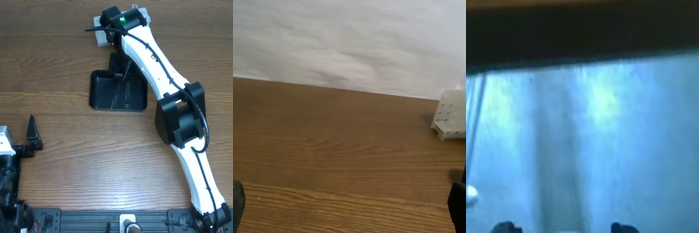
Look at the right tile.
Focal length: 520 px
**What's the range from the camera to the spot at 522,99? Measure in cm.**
13.7 cm.

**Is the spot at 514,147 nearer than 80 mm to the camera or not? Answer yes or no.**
no

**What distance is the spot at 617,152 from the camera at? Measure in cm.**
Somewhere near 14.9 cm.

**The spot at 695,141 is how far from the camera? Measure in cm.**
The depth is 14.9 cm.

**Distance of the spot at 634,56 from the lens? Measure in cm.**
It's 8.3 cm away.

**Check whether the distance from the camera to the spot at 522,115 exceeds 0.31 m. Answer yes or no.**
no

